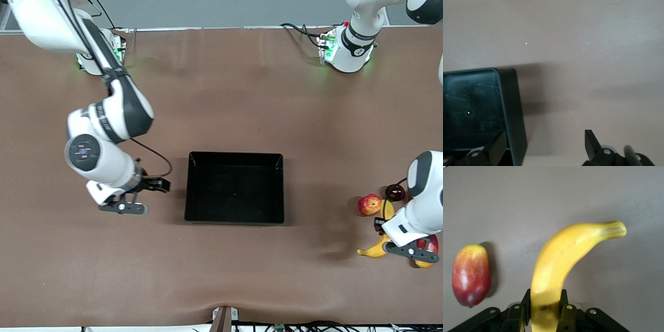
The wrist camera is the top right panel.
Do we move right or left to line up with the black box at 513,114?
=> Should be left.
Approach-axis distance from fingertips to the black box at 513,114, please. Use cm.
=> 9.7 cm in the pointing direction.
